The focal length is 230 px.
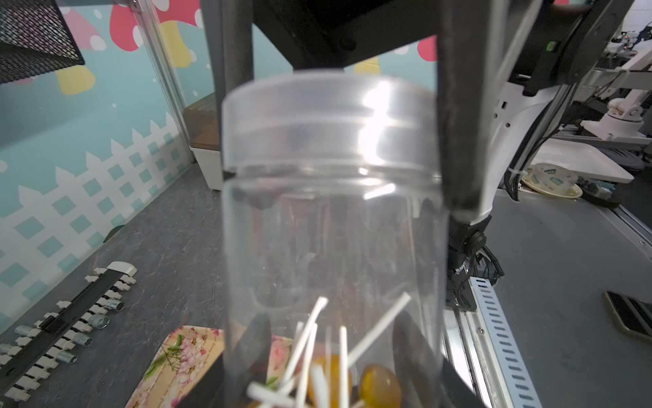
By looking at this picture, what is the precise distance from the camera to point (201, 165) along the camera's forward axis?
60.8 centimetres

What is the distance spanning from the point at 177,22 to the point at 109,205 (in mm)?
472

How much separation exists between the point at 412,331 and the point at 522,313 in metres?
0.503

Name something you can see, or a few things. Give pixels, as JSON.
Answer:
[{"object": "lid", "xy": [328, 123]}, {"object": "jar", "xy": [331, 247]}]

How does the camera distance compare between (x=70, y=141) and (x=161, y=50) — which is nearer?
(x=70, y=141)

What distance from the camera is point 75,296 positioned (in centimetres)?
40.4

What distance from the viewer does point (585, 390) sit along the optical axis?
328 millimetres

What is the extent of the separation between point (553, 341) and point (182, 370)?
588 mm

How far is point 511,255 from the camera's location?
1.661 ft

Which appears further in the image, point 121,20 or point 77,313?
point 121,20

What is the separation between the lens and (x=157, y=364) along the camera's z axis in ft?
1.095

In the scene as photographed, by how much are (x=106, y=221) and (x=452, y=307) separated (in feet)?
2.593

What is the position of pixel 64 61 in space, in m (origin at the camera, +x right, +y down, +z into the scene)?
(-0.380, -0.182, 0.327)

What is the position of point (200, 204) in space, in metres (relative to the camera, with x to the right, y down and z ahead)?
(-0.347, 0.018, 0.615)

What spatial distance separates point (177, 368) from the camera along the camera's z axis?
0.337 m

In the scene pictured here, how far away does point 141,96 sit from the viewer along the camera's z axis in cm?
61.5

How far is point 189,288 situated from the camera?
0.435 m
